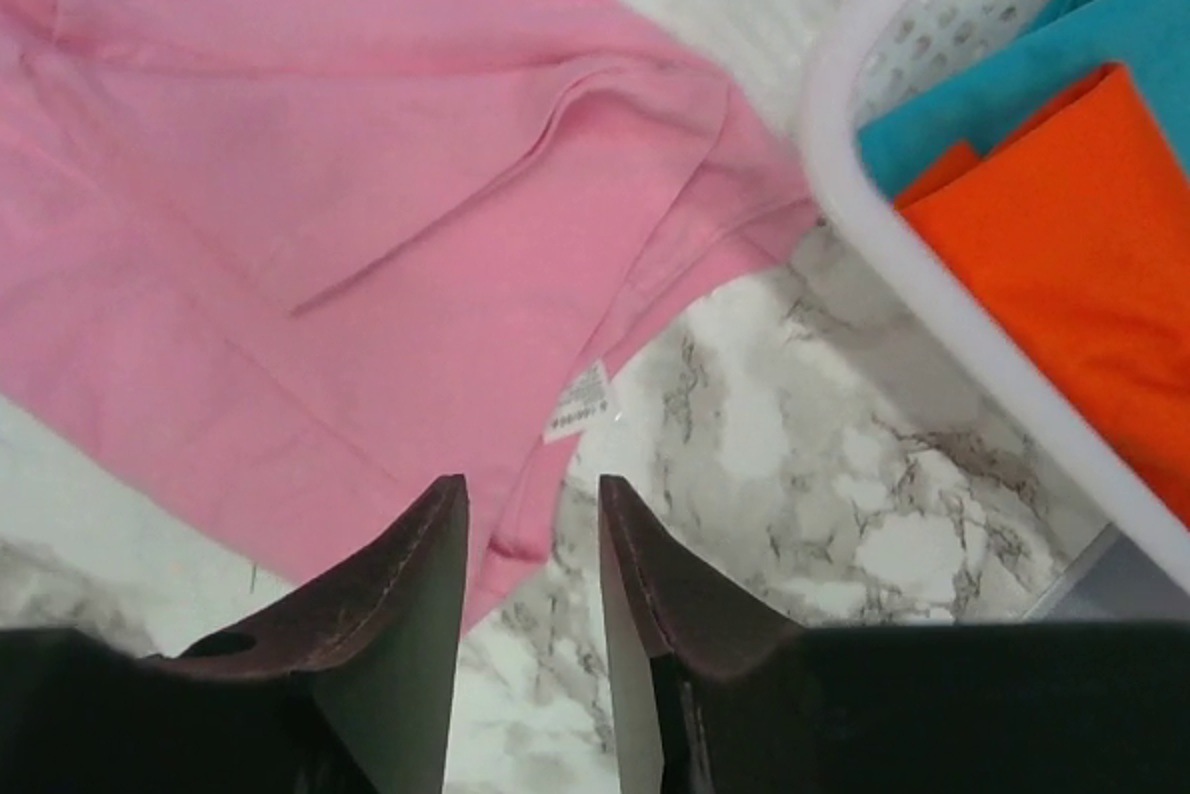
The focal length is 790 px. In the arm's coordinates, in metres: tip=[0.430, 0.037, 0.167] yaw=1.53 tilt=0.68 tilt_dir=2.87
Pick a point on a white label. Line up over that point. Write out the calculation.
White label: pixel (587, 401)
Going straight down, the gripper lands at: (472, 360)
Error right in the picture ≈ 0.044 m
Error up in the picture ≈ -0.017 m
Picture right, in the arm's axes = (cos(yaw), sin(yaw)) = (cos(1.53), sin(1.53)) = (0.041, 0.999)
Picture up, in the arm's axes = (-sin(yaw), cos(yaw)) = (-0.999, 0.041)
Move = error right * picture right + error up * picture up = 0.044 * (0.041, 0.999) + (-0.017) * (-0.999, 0.041) = (0.019, 0.043) m
Goal = tip + move = (0.430, 0.037) + (0.019, 0.043) = (0.449, 0.080) m
Distance to move = sqrt(0.019^2 + 0.043^2) = 0.047 m
Already lined up (within 0.02 m)? 0.047 >= 0.02, so no
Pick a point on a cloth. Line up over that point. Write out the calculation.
Cloth: pixel (299, 191)
Going straight down, the gripper lands at: (472, 360)
Error right in the picture ≈ -0.058 m
Error up in the picture ≈ 0.062 m
Picture right, in the arm's axes = (cos(yaw), sin(yaw)) = (cos(1.53), sin(1.53)) = (0.041, 0.999)
Picture up, in the arm's axes = (-sin(yaw), cos(yaw)) = (-0.999, 0.041)
Move = error right * picture right + error up * picture up = -0.058 * (0.041, 0.999) + 0.062 * (-0.999, 0.041) = (-0.064, -0.055) m
Goal = tip + move = (0.430, 0.037) + (-0.064, -0.055) = (0.366, -0.018) m
Distance to move = sqrt((-0.064)^2 + (-0.055)^2) = 0.084 m
Already lined up (within 0.02 m)? 0.084 >= 0.02, so no
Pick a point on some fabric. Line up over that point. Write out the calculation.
Fabric: pixel (1133, 21)
Going straight down, the gripper lands at: (472, 360)
Error right in the picture ≈ 0.214 m
Error up in the picture ≈ 0.113 m
Picture right, in the arm's axes = (cos(yaw), sin(yaw)) = (cos(1.53), sin(1.53)) = (0.041, 0.999)
Picture up, in the arm's axes = (-sin(yaw), cos(yaw)) = (-0.999, 0.041)
Move = error right * picture right + error up * picture up = 0.214 * (0.041, 0.999) + 0.113 * (-0.999, 0.041) = (-0.104, 0.218) m
Goal = tip + move = (0.430, 0.037) + (-0.104, 0.218) = (0.326, 0.255) m
Distance to move = sqrt((-0.104)^2 + 0.218^2) = 0.242 m
Already lined up (within 0.02 m)? 0.242 >= 0.02, so no
